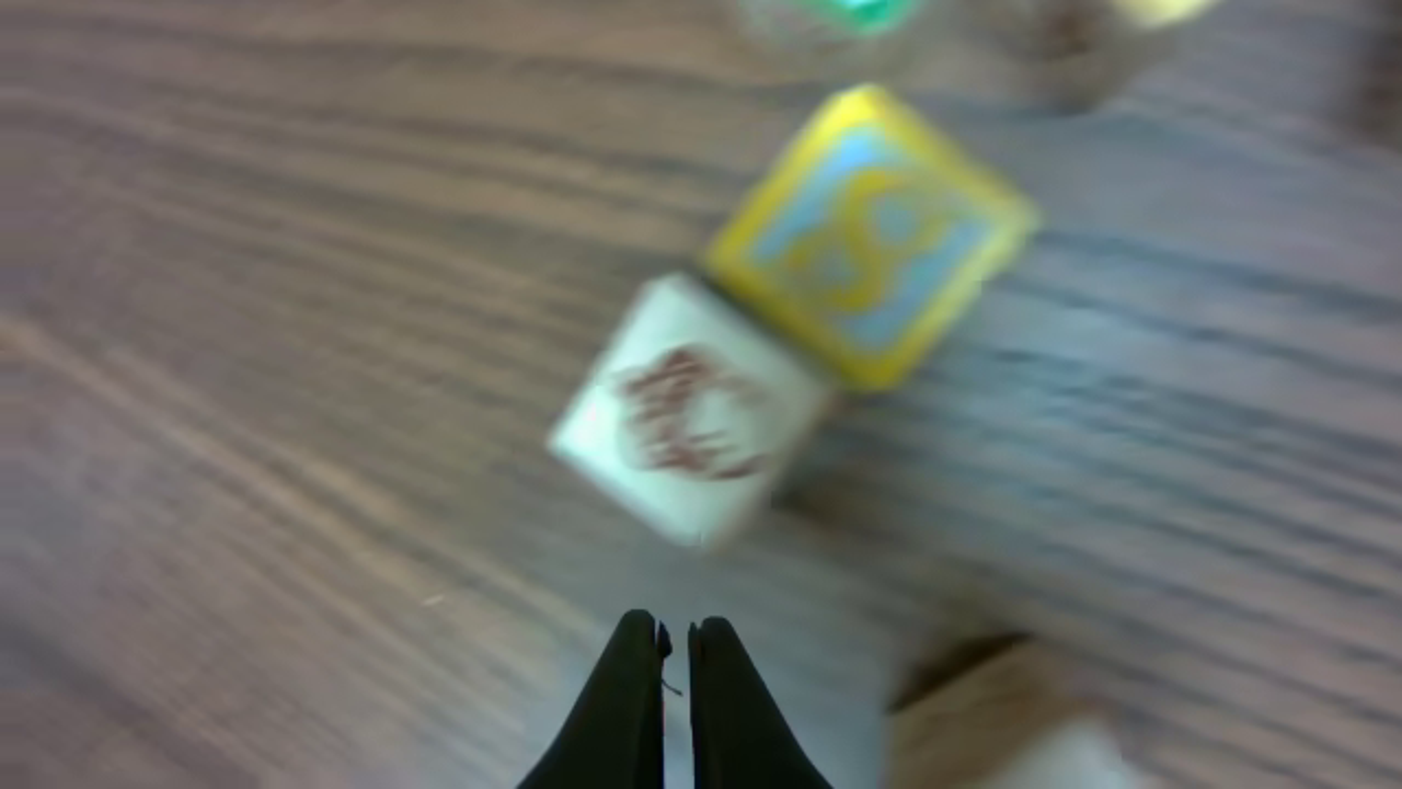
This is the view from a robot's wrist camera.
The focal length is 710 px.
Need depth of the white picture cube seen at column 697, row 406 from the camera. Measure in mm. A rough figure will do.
101mm
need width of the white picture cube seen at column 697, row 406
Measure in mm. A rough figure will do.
31mm
